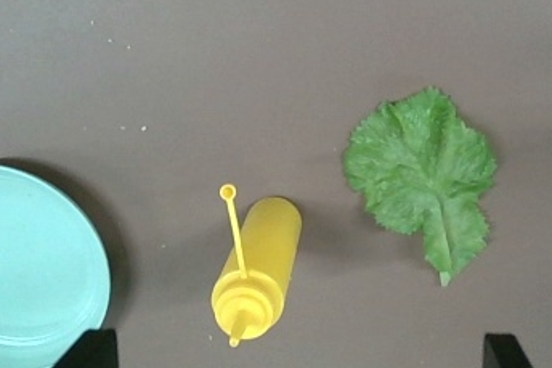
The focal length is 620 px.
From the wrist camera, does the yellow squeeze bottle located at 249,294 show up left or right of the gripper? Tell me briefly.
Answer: Going by the photo, left.
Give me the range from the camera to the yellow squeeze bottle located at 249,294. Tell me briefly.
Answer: Maybe 15 inches.
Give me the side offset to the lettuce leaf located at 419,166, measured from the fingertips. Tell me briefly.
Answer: About 3 inches right, I think.
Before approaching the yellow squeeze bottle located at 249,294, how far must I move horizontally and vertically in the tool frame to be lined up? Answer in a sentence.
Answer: Shift 2 inches left and 3 inches down.
